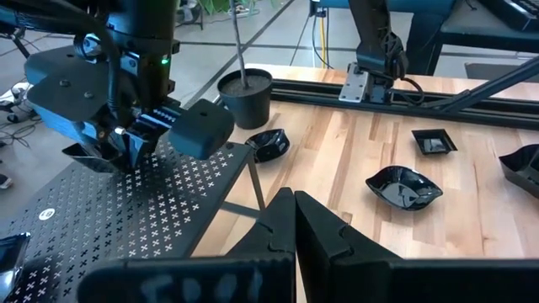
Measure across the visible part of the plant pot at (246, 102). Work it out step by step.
True size ≈ 10.0 cm
Opposite edges: (222, 99), (269, 99)
Size in pixels = 269 − 222 = 47 px
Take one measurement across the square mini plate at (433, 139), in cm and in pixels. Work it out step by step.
True size ≈ 6.3 cm
Opposite edges: (417, 142), (451, 140)
Size in pixels = √((451 − 417)² + (142 − 140)²) = 34 px
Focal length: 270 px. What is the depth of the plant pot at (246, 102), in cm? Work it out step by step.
Depth = focal length × true size / size in pixels = 270 × 10.0 / 47 = 57.4 cm
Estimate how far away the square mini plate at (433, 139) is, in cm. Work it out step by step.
Depth = focal length × true size / size in pixels = 270 × 6.3 / 34 = 50.0 cm
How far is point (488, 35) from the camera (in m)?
0.738
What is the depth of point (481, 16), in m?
0.816
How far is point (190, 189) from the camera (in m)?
0.306
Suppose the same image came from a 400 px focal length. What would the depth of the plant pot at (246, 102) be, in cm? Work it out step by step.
Depth = focal length × true size / size in pixels = 400 × 10.0 / 47 = 85.1 cm
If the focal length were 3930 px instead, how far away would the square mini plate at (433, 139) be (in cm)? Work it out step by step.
Depth = focal length × true size / size in pixels = 3930 × 6.3 / 34 = 728.2 cm
